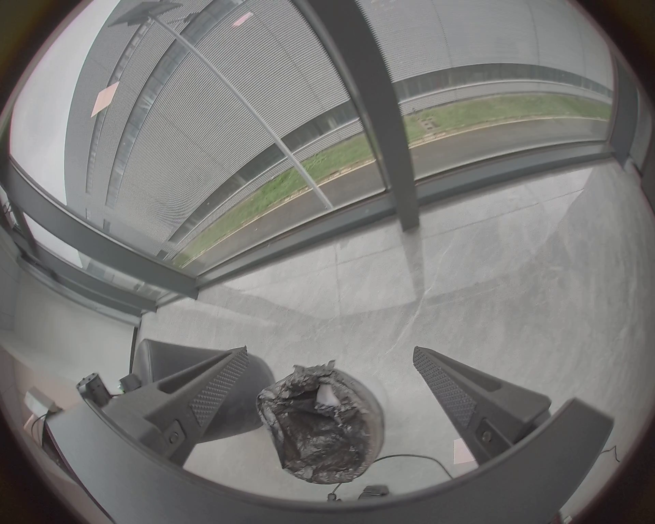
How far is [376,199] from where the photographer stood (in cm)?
64.5

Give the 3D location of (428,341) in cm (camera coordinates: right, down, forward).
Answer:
(28.0, 21.9, 42.4)

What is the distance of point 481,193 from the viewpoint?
1.576ft

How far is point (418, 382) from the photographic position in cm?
38.9

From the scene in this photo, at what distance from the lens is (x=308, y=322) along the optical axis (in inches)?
24.71

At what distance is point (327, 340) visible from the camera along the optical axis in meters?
0.568

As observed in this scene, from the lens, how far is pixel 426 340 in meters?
0.429

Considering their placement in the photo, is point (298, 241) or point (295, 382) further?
point (298, 241)

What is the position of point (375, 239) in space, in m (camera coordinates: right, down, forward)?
(0.176, -0.084, 0.637)

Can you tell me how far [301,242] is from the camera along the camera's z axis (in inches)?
29.76

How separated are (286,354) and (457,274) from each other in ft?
2.115

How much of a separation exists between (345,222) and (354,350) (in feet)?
1.510

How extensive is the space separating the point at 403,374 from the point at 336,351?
0.219 m

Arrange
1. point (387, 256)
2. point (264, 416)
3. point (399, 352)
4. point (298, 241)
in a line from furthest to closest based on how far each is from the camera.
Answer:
point (298, 241) > point (387, 256) > point (399, 352) > point (264, 416)

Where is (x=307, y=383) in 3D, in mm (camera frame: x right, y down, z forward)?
(-39, 242, 313)

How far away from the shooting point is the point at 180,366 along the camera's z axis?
352 millimetres

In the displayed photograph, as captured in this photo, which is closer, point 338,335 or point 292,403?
point 292,403

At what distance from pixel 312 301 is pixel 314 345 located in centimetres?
16.1

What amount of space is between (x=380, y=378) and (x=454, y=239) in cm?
48.3

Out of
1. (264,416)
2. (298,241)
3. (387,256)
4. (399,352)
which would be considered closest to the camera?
(264,416)

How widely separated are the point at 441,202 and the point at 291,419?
79.1 centimetres

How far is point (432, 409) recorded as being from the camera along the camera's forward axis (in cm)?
33.8

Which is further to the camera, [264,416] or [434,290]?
[434,290]
